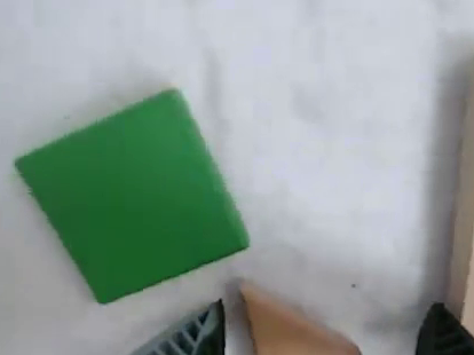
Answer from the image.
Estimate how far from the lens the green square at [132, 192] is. 104 millimeters
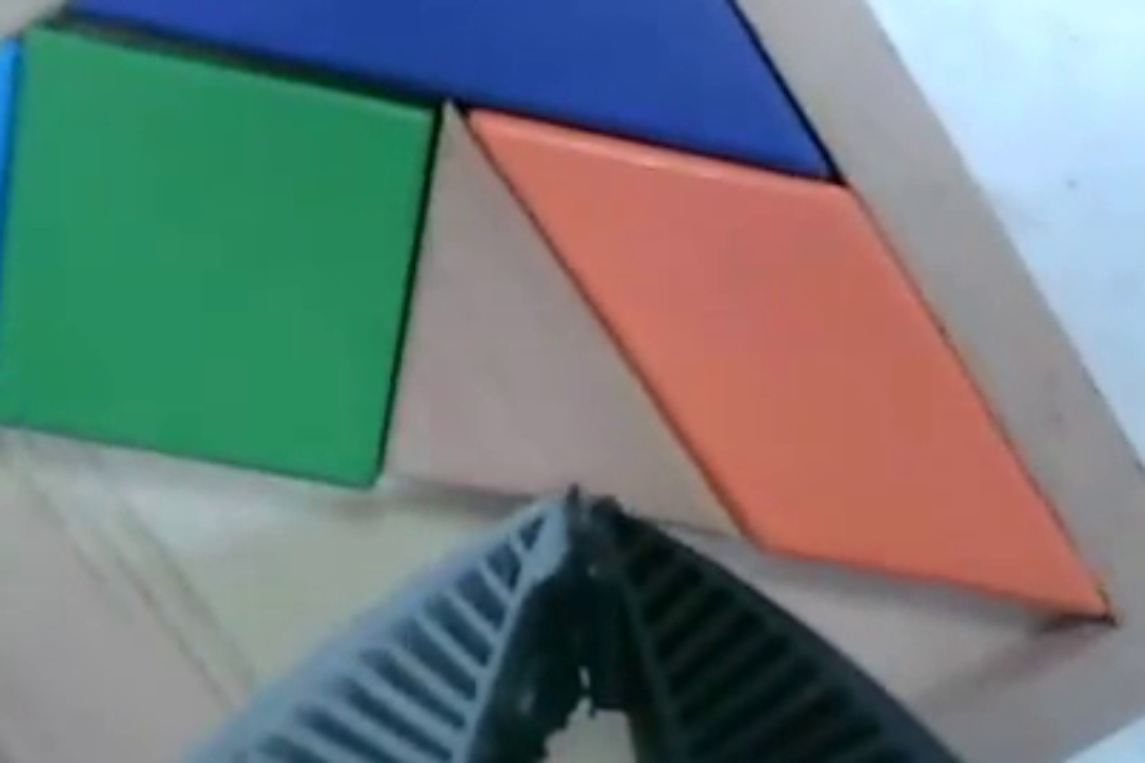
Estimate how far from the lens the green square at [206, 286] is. 113 millimeters
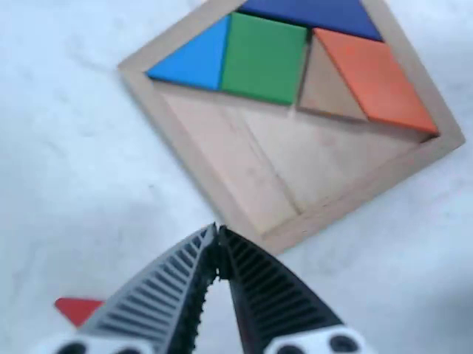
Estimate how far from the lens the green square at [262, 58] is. 155 millimeters
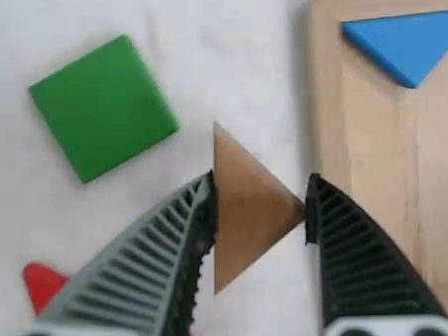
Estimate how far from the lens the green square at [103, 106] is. 144 millimeters
